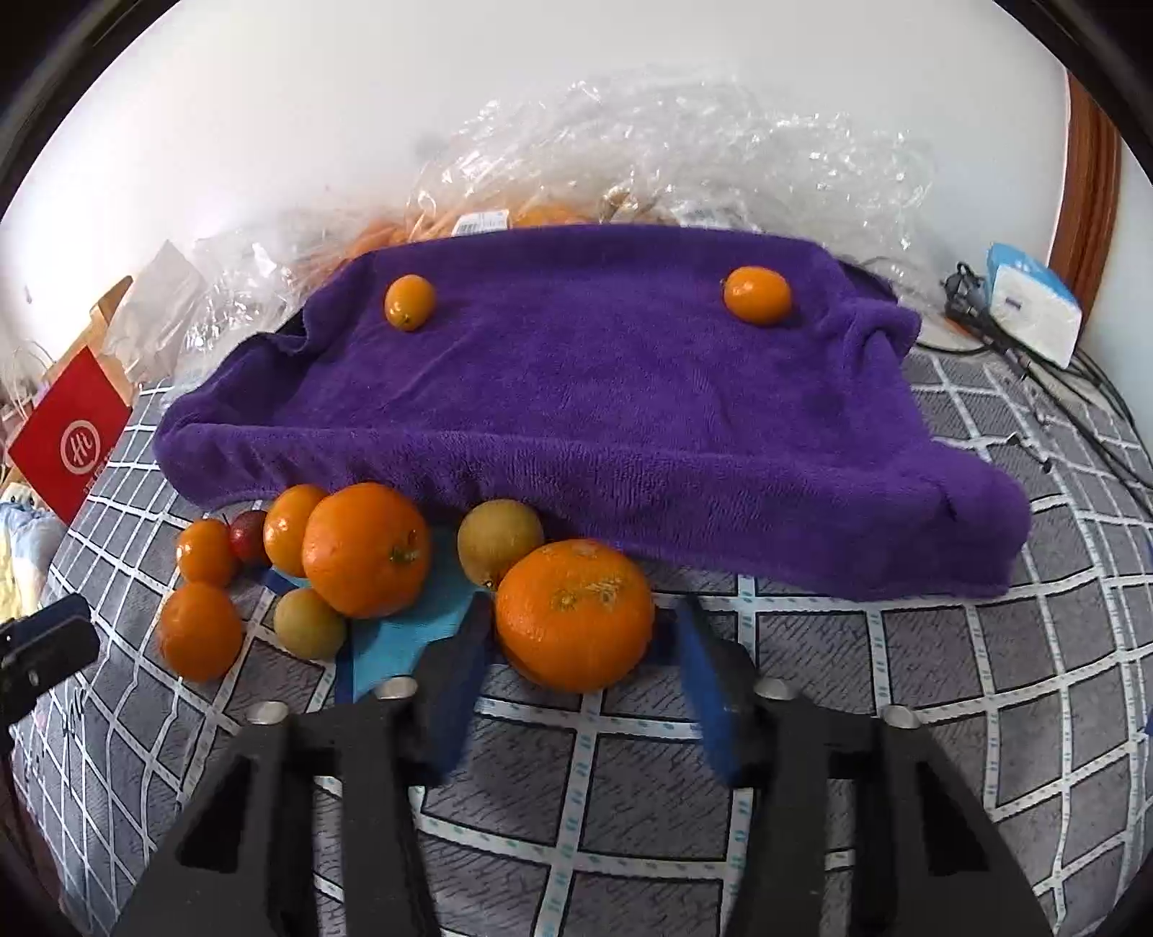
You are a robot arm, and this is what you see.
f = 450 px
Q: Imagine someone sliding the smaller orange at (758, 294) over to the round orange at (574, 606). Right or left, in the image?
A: left
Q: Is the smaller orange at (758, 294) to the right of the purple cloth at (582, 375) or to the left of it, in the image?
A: right
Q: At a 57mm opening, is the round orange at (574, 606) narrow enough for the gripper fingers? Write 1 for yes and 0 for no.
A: 1
